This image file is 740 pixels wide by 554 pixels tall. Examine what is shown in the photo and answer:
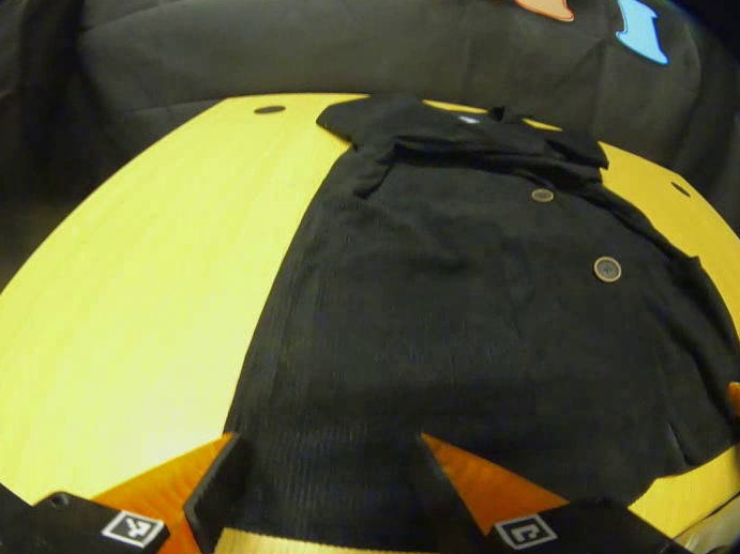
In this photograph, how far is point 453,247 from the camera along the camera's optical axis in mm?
214

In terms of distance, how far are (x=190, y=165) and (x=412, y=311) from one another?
1.063ft

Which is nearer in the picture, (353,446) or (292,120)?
(353,446)

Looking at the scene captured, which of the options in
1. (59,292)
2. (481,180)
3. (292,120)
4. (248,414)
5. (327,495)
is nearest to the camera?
(327,495)

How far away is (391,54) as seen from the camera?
0.55 meters

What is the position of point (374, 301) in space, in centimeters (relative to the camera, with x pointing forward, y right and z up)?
(18.2, 0.2, -1.5)

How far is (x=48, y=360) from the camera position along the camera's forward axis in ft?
0.45

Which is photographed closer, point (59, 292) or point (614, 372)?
point (614, 372)

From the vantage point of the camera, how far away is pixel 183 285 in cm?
19.1

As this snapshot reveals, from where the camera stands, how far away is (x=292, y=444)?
123 mm

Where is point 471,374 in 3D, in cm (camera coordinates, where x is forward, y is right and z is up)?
(14.8, 4.9, -5.1)

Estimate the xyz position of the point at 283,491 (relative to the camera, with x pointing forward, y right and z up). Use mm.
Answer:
(107, -32, -97)

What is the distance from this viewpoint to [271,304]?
17.7 centimetres

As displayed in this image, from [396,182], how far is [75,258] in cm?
29.1

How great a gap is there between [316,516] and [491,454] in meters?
0.08

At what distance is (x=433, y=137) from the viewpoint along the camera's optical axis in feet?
0.98

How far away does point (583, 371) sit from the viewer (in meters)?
0.14

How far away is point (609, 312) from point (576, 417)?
0.276ft

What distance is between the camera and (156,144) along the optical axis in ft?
1.34

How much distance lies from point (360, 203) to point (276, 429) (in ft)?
0.59

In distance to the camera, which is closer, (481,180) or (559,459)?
(559,459)

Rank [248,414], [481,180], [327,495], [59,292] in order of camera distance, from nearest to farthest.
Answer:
1. [327,495]
2. [248,414]
3. [59,292]
4. [481,180]

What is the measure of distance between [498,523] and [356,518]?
0.215 feet
